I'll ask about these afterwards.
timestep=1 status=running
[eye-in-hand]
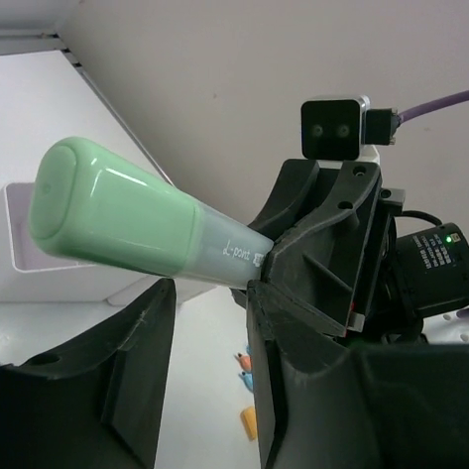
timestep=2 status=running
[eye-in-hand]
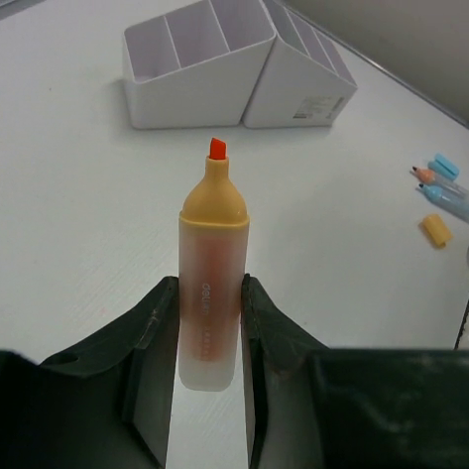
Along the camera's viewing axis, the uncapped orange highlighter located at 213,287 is 13.5 centimetres out.
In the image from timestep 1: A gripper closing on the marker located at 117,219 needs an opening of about 2.6 centimetres.
